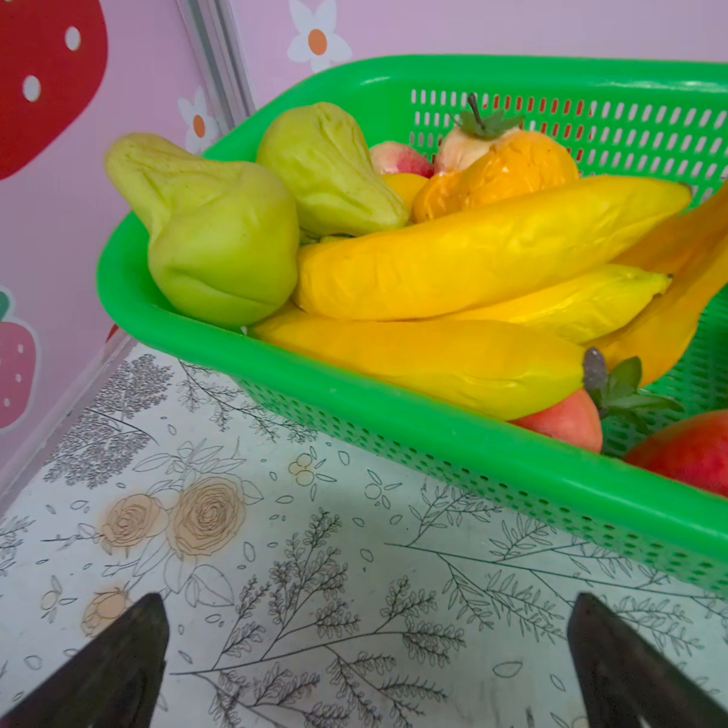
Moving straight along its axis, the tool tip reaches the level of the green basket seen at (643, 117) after 21.7 centimetres.
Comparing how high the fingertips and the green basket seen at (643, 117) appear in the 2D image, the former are lower.
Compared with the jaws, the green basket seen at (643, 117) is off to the right.
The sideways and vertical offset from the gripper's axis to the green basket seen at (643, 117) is 16.6 centimetres right and 11.1 centimetres up.
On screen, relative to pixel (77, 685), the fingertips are higher.
